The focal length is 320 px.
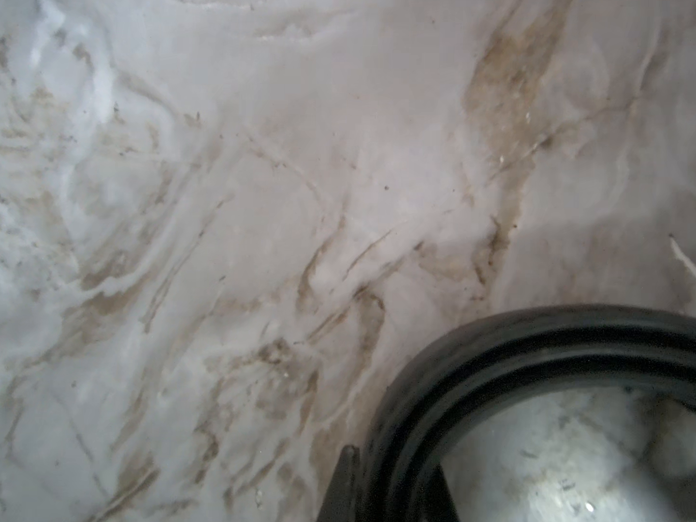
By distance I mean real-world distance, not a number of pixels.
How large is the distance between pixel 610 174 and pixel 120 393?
17.4 cm

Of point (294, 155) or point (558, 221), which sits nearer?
point (558, 221)

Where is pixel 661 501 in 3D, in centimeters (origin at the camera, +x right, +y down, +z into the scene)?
(8.1, 5.8, 7.5)

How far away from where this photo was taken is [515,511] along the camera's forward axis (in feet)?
0.273

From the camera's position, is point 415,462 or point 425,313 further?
point 425,313

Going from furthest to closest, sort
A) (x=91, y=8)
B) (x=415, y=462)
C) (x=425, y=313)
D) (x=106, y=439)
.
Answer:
(x=91, y=8) → (x=106, y=439) → (x=425, y=313) → (x=415, y=462)

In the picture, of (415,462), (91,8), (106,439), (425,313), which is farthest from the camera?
(91,8)

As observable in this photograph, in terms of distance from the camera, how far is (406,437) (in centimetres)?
7.7

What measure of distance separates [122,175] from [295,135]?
0.070 m

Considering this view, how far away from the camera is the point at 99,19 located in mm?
142

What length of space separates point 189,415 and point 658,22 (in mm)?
183

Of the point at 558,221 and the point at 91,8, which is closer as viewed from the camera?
the point at 558,221

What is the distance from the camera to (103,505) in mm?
119

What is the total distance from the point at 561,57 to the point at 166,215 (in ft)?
0.456

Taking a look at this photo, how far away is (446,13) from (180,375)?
143 mm

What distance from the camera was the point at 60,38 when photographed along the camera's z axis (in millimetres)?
147

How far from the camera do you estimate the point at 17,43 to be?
0.501 feet

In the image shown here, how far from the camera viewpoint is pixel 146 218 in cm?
12.8

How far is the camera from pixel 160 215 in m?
0.126

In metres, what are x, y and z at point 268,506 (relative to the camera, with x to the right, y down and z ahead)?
(-0.025, 0.074, 0.103)

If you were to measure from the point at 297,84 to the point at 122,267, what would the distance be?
0.090 meters

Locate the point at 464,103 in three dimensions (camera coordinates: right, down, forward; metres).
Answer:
(0.037, -0.046, 0.101)

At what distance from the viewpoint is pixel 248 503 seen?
0.105 m
